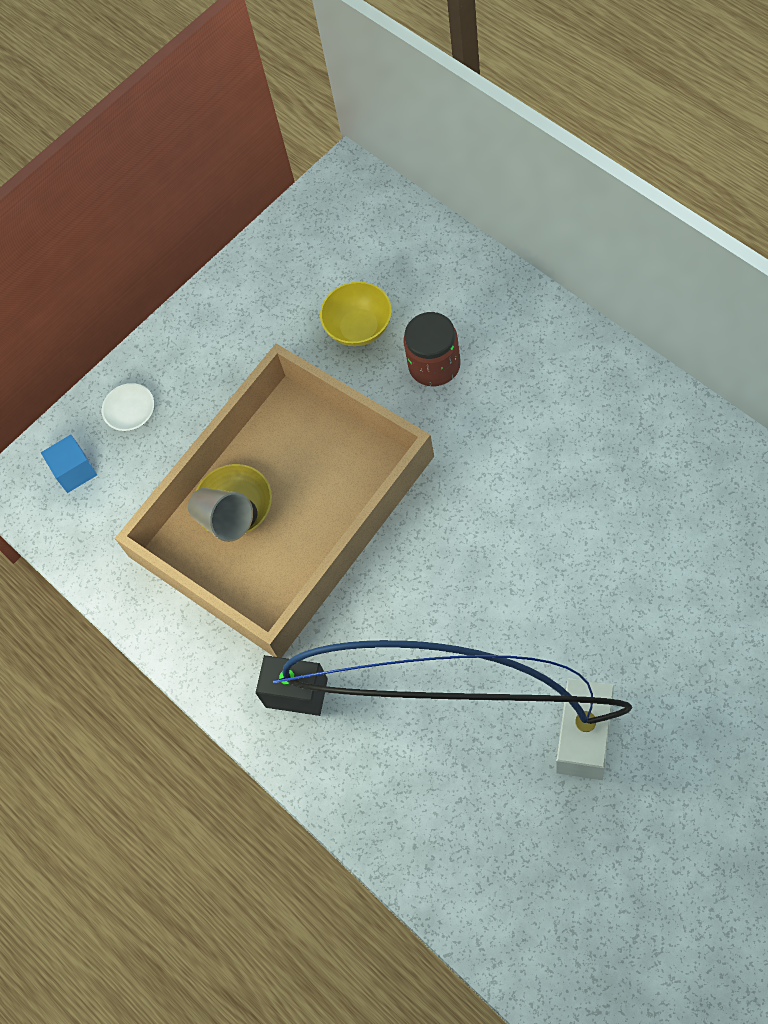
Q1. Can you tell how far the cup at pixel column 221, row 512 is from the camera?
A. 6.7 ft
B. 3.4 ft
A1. A

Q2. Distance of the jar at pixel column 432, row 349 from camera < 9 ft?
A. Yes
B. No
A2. A

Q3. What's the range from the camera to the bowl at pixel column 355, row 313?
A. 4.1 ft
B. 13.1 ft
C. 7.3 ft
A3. C

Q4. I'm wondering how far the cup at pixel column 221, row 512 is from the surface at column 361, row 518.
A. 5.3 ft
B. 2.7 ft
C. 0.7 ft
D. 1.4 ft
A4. C

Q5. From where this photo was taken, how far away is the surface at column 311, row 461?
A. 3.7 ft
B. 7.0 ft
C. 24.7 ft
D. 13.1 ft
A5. B

